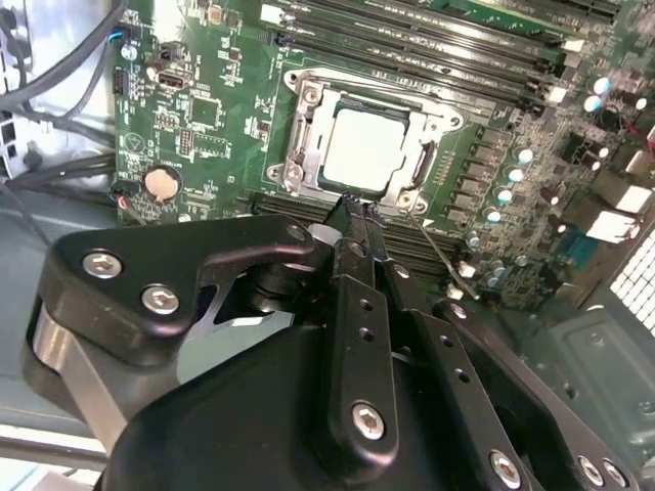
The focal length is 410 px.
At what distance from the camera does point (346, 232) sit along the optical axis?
0.14 metres

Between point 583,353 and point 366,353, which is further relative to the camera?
point 583,353

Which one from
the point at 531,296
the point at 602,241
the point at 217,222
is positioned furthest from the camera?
the point at 531,296

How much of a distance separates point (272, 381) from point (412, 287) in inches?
2.37

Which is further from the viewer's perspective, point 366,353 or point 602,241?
point 602,241

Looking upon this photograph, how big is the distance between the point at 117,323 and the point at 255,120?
0.617 ft

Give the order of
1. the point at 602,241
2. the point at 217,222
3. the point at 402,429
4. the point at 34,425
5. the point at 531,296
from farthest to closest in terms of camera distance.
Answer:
the point at 531,296 → the point at 602,241 → the point at 34,425 → the point at 217,222 → the point at 402,429

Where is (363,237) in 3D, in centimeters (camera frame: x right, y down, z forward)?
(1.3, -0.2, 13.4)

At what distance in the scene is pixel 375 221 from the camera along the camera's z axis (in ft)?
0.50

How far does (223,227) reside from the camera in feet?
0.32

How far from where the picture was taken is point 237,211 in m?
0.26

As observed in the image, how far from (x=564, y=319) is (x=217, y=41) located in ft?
0.86

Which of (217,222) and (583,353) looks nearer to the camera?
(217,222)

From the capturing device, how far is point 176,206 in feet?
0.86

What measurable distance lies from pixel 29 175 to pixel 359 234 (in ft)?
0.78

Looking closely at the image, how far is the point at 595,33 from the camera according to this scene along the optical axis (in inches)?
8.05

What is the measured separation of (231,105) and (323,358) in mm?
188

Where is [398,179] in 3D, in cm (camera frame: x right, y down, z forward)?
(4.3, -3.8, 24.1)

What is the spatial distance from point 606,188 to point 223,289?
237mm

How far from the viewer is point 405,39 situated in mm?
206

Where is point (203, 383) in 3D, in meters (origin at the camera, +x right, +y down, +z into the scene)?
(-0.020, 0.022, 0.065)

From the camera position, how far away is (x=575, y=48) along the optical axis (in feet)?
0.63

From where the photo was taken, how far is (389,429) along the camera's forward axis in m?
0.06
